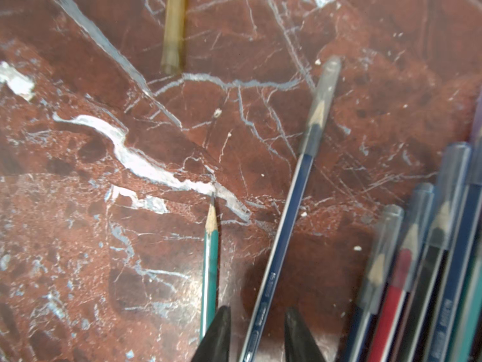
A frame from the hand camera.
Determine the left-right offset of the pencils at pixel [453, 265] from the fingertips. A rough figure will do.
right: 3 in
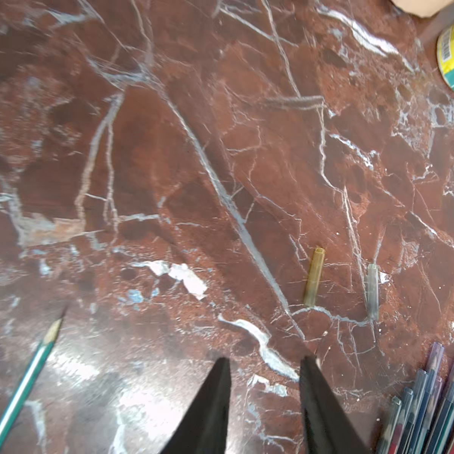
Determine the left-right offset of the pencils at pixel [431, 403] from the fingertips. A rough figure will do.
right: 7 in
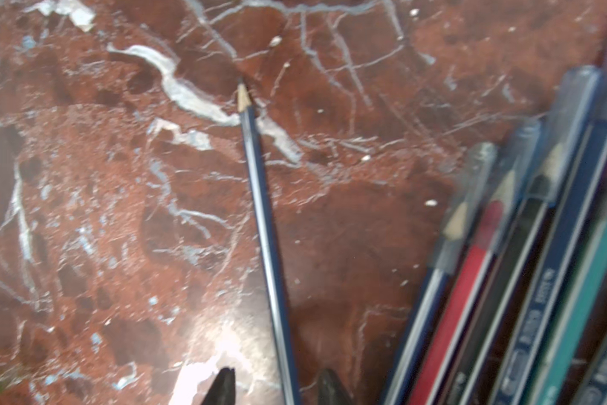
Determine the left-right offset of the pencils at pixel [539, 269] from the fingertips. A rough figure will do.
right: 4 in
